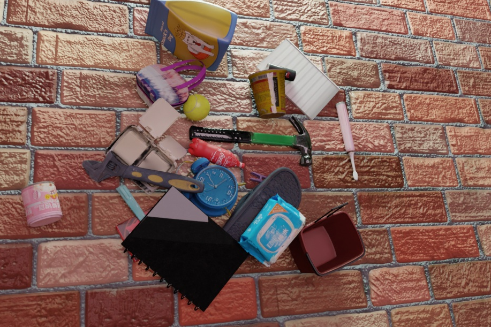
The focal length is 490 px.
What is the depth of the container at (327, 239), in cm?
111.5
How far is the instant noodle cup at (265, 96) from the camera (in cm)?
126.8
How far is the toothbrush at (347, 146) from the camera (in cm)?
133.4
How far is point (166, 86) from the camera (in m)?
1.156
